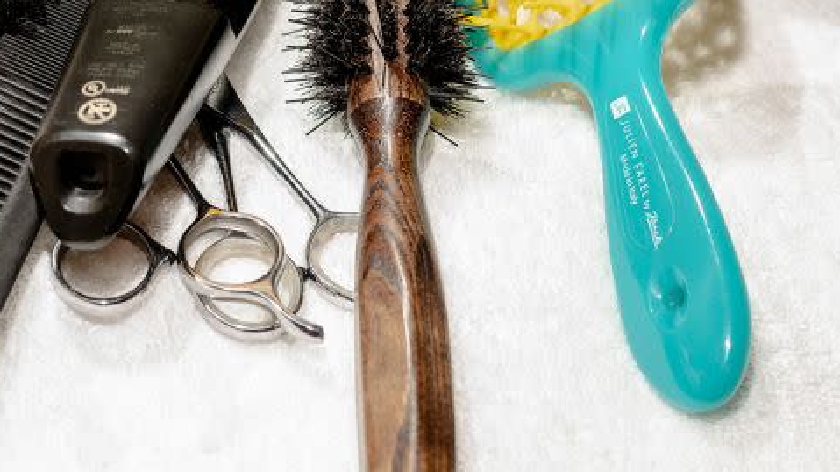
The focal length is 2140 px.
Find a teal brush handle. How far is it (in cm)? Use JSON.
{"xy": [667, 236], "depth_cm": 60.8}
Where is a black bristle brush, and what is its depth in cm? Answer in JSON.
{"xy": [391, 109], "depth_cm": 61.6}
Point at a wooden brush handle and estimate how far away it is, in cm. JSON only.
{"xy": [402, 346], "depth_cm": 57.3}
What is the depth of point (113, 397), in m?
0.606
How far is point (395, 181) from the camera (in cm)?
60.8
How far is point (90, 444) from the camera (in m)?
0.599
